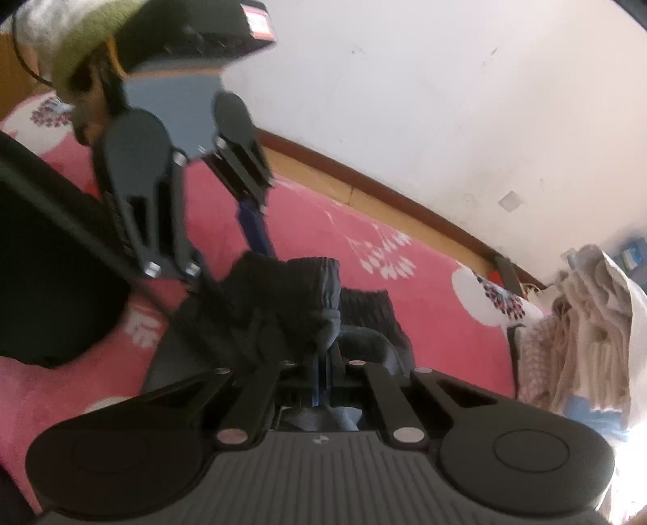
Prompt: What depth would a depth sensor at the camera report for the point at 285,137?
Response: 1.060 metres

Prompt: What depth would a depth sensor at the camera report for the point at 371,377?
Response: 0.090 metres

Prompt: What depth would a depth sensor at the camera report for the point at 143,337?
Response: 0.210 metres

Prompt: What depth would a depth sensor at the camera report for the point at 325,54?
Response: 0.762 metres

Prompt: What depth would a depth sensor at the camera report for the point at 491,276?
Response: 1.182 metres

